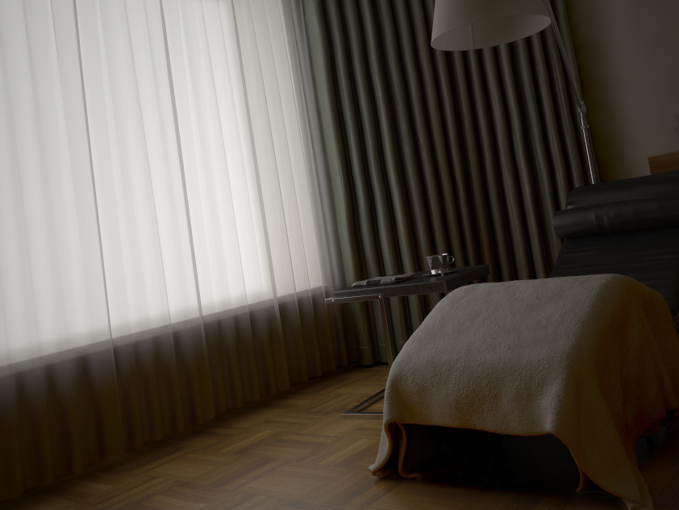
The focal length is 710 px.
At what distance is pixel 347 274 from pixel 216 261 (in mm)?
888

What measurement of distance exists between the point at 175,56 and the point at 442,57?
5.01ft

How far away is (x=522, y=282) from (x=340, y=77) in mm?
1967

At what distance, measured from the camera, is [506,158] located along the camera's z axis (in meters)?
4.02

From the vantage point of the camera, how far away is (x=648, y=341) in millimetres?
2185

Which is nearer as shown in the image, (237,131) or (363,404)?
(363,404)

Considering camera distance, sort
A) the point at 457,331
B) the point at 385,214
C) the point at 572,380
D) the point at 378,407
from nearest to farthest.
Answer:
the point at 572,380 → the point at 457,331 → the point at 378,407 → the point at 385,214

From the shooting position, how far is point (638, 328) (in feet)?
7.00

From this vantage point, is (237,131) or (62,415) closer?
(62,415)

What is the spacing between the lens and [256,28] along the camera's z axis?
3.68m

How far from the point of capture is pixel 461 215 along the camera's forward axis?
13.1 ft

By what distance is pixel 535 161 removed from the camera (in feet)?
13.3

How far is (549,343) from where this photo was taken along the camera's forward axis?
6.39 ft

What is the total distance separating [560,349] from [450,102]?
233cm

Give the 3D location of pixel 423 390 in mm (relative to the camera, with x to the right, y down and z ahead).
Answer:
(245, 388, 2119)

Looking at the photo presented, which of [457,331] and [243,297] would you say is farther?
[243,297]

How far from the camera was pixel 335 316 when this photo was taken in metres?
3.92

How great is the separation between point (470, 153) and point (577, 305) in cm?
208

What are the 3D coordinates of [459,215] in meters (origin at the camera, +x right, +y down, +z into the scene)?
(0.68, -0.22, 4.03)

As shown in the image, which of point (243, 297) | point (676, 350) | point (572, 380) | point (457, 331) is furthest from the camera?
point (243, 297)

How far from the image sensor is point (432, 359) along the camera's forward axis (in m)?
2.13

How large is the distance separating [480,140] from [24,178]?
2.44 metres

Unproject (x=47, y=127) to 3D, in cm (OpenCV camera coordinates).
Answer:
(-114, -49, 277)
